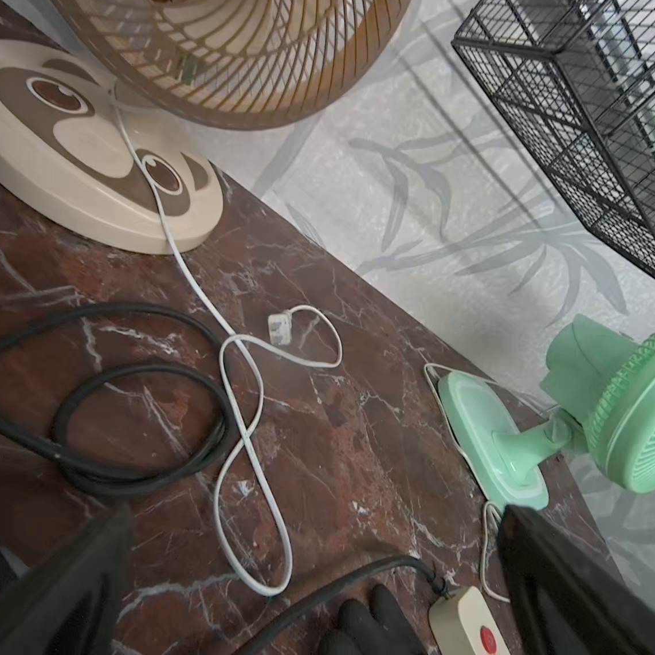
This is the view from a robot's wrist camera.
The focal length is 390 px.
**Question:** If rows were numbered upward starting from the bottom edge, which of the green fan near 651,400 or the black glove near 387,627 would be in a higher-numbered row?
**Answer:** the green fan

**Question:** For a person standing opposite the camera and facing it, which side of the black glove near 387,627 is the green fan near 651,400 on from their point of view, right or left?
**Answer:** left

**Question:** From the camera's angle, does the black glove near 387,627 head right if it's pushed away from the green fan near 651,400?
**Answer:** no

